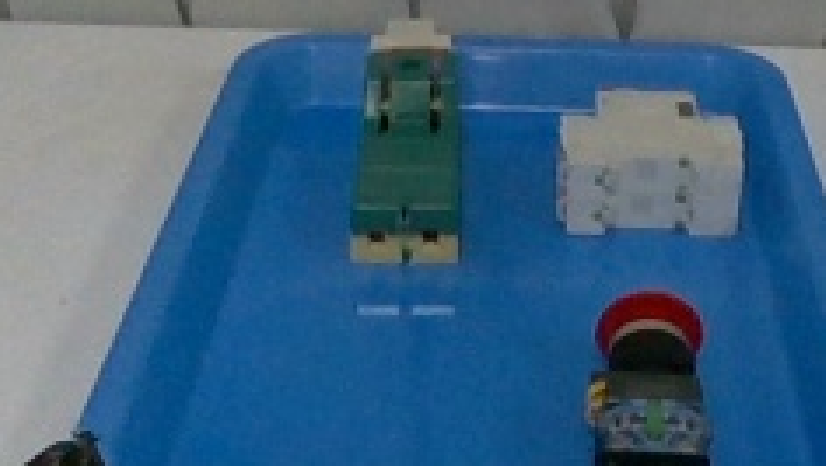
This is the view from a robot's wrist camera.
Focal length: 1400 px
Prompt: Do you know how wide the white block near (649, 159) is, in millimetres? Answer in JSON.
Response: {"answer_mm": 75}

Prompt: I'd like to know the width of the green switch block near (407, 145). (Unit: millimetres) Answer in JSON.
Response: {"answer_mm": 41}

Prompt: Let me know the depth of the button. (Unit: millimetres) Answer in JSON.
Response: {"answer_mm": 455}

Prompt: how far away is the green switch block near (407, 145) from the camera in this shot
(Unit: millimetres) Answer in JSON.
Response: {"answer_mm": 585}

